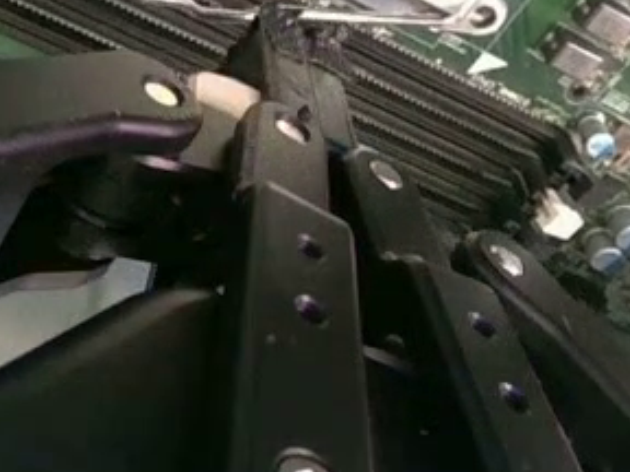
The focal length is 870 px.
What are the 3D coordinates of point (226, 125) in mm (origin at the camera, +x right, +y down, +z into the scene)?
(-12, -15, 120)

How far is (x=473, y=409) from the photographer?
0.085 metres

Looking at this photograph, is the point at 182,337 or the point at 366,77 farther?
the point at 366,77

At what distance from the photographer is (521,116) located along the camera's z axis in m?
0.206

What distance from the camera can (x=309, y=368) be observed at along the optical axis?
0.253 feet

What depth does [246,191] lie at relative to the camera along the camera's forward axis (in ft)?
0.326

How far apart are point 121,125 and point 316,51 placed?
59 millimetres

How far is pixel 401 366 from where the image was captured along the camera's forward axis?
3.79 inches

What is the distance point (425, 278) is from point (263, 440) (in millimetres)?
40

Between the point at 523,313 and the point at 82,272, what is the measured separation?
5.5 cm

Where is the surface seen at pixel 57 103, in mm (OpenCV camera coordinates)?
(-29, -15, 94)

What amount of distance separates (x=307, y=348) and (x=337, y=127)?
5.9 centimetres

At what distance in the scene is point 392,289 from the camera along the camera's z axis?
0.346 ft

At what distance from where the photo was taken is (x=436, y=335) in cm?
9.4

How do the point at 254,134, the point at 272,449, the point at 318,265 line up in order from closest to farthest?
the point at 272,449 → the point at 318,265 → the point at 254,134

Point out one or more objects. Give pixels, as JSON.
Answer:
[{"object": "thin wire locking lever", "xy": [193, 5]}]

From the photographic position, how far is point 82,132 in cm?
9.4
